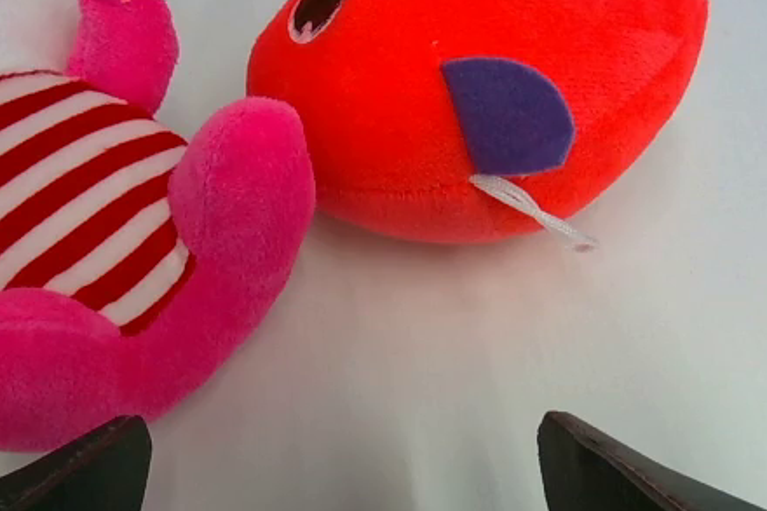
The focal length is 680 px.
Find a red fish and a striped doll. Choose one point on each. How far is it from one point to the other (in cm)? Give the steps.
Red fish: at (485, 65), depth ~ 15.9 cm
Striped doll: at (49, 213), depth ~ 16.4 cm
Offset in the image plane ~ 11.0 cm
Depth offset = 16.4 - 15.9 = 0.5 cm
Straight-line distance = sqrt(offset in the image plane**2 + depth offset**2) = sqrt(11.0**2 + 0.5**2) = 11.0 cm
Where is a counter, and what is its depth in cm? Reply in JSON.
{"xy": [433, 396], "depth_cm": 20.8}
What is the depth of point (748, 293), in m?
0.229
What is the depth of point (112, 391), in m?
0.161
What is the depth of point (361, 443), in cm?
20.1
